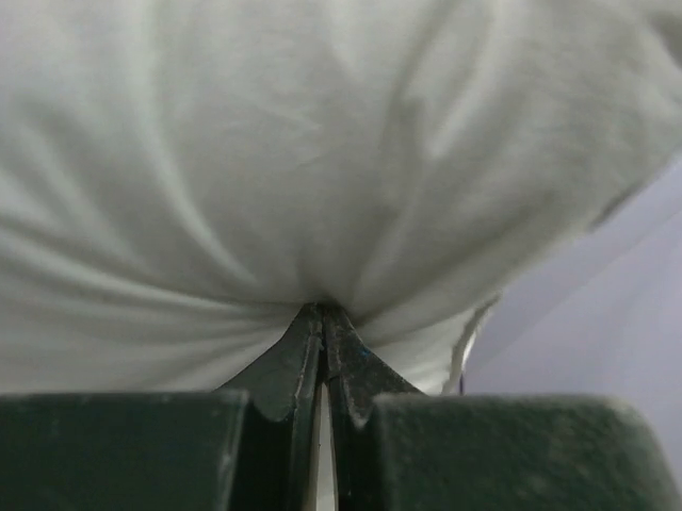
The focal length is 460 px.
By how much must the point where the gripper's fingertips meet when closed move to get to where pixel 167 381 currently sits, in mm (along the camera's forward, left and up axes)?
(7, 54, -24)

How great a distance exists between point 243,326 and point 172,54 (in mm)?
81

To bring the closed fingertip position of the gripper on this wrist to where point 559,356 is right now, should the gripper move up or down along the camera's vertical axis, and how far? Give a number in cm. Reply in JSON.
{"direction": "down", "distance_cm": 17.2}

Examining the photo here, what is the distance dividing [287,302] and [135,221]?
5.0 centimetres

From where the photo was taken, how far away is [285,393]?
3.05 inches

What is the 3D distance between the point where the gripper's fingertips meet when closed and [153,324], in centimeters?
5.3

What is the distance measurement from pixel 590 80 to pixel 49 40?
141mm

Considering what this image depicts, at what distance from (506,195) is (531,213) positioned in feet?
0.033

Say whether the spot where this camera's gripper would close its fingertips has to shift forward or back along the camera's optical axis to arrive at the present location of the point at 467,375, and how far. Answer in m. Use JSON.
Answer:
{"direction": "forward", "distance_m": 0.840}

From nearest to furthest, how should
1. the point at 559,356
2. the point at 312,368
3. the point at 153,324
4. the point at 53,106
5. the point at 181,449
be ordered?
the point at 181,449, the point at 312,368, the point at 53,106, the point at 153,324, the point at 559,356

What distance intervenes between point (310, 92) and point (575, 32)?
0.240ft

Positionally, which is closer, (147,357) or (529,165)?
(529,165)

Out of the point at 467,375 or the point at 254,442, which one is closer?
the point at 254,442

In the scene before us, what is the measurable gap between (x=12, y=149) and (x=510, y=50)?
0.133 metres

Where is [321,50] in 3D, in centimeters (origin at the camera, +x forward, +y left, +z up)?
(11.7, 0.5, 5.2)

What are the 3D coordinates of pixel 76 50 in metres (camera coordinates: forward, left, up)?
(0.114, 0.067, 0.052)

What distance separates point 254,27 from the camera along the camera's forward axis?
0.384 ft

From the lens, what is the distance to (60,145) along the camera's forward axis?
0.118 metres

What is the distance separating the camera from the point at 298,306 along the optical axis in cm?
14.7

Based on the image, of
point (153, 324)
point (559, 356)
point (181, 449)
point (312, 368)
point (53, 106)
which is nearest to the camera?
point (181, 449)

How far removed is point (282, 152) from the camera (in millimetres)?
123

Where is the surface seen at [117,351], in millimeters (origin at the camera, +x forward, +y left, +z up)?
(147, 73, -31)

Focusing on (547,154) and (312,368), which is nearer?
(312,368)

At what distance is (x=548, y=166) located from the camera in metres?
0.128

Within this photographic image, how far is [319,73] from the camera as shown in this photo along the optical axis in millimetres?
118

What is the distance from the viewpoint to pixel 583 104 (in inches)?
4.97

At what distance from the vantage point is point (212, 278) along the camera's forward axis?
0.137 metres
